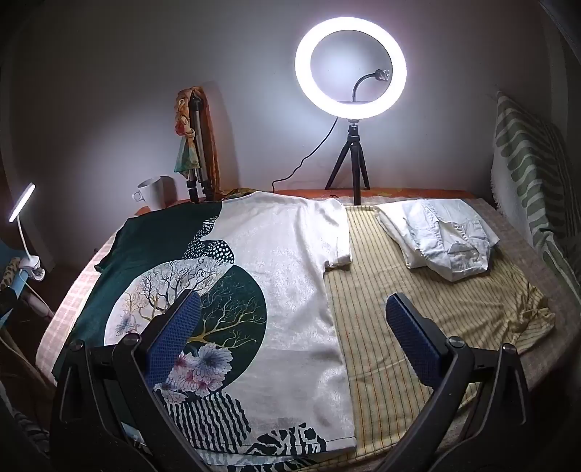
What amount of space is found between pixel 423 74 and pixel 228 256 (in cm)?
70.1

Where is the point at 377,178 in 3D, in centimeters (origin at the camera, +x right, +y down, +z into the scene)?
(26.5, -15.5, 63.4)

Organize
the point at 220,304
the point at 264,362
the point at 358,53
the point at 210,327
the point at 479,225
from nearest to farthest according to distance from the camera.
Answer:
the point at 264,362 < the point at 210,327 < the point at 220,304 < the point at 479,225 < the point at 358,53

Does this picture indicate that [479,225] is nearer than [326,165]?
Yes

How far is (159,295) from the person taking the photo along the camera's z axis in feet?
1.068

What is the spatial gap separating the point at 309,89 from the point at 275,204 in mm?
295

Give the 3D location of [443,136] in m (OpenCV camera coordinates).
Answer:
(0.478, -0.291, 0.536)

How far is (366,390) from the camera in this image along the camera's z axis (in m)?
0.193

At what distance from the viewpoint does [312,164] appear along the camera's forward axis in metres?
0.613

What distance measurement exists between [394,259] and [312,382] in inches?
10.05

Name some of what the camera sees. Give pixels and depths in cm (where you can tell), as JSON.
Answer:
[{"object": "bed", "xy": [418, 309]}, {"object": "folded white garment", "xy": [439, 236], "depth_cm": 35.4}]

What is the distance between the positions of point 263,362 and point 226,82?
61.8 centimetres

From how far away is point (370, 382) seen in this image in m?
0.201

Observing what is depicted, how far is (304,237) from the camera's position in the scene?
1.439 ft

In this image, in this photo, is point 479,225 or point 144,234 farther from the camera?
point 144,234

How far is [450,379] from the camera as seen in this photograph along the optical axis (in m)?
0.043

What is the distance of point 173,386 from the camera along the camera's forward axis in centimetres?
19.6

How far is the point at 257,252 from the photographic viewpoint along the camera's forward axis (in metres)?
0.411
